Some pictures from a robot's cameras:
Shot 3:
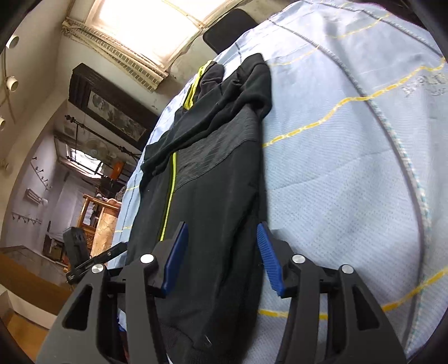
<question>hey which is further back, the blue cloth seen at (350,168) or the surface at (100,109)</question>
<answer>the surface at (100,109)</answer>
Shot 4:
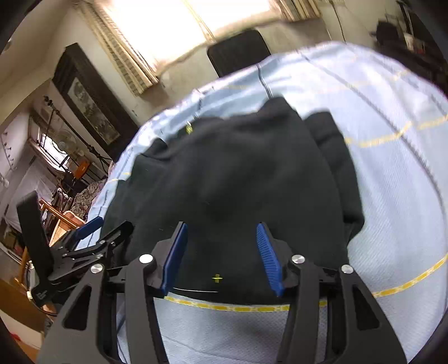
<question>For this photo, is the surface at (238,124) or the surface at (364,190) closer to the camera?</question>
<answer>the surface at (364,190)</answer>
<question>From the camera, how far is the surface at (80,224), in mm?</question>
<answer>about 654 millimeters</answer>
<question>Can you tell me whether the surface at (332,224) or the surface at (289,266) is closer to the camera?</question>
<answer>the surface at (289,266)</answer>
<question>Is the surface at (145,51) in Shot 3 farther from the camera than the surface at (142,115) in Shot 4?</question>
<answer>no</answer>
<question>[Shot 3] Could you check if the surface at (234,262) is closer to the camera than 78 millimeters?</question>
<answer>no</answer>
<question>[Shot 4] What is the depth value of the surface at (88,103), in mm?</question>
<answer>about 1218 millimeters</answer>
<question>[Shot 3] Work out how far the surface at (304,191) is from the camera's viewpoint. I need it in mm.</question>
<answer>about 121 millimeters</answer>
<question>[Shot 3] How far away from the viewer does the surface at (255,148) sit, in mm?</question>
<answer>about 165 millimeters</answer>
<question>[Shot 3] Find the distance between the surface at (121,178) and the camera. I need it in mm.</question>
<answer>about 3010 millimeters</answer>
